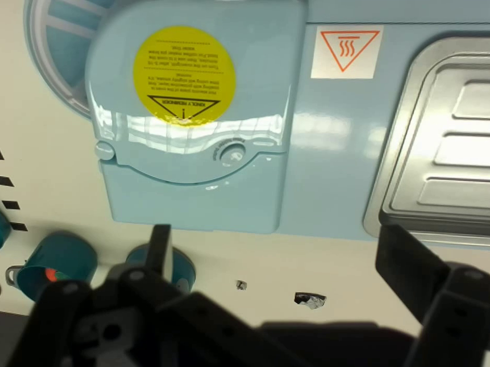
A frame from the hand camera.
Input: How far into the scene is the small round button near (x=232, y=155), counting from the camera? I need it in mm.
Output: 263mm from the camera.
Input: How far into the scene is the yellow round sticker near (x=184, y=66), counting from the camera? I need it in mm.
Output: 232mm from the camera.
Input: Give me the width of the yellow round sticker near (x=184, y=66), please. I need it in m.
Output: roughly 0.064m
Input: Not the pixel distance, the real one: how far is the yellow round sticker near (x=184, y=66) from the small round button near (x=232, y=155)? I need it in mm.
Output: Looks like 68mm.
